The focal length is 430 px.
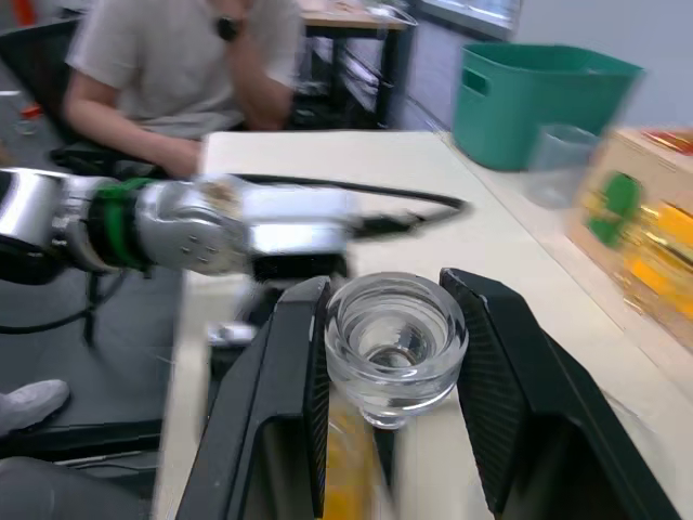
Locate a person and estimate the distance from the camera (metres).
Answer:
[183, 53], 0.856 metres

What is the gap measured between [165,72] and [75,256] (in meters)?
0.741

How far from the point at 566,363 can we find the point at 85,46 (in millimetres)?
1018

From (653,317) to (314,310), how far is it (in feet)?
1.428

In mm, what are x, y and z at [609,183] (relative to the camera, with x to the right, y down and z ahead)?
(275, -75, 440)

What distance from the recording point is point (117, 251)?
26.4cm

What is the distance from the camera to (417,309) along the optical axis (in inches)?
3.56

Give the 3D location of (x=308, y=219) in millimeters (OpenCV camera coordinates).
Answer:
(-19, -18, 208)

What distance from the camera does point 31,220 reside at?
25.1 cm

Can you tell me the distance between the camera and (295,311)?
0.077 meters

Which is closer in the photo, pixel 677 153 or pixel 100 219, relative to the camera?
pixel 100 219

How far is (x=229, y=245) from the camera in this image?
0.254m

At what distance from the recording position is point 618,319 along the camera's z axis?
397 millimetres

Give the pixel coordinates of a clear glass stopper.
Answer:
(395,340)

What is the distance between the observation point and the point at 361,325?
3.62 inches

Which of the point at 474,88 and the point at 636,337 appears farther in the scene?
the point at 474,88

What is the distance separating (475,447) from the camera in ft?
0.257

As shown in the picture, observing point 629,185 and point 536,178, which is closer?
point 629,185

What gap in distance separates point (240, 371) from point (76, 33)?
1154 millimetres
